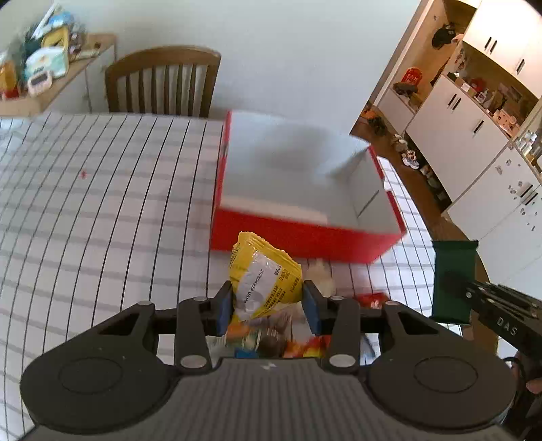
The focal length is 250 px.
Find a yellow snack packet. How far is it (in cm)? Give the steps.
Pixel: (266, 279)
Opposite edges: (229, 277), (301, 272)
Size in pixels = √((301 − 229)² + (277 − 272)²) = 72 px
Physical size ≈ 3.9 cm
Depth = focal length × physical size ÷ size in pixels = 250 × 3.9 ÷ 72 = 13.5 cm
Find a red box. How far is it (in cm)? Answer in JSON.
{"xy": [305, 187], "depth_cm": 48.9}
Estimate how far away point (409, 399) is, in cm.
4.0
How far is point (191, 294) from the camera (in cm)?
31.8
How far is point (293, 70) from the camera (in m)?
1.024
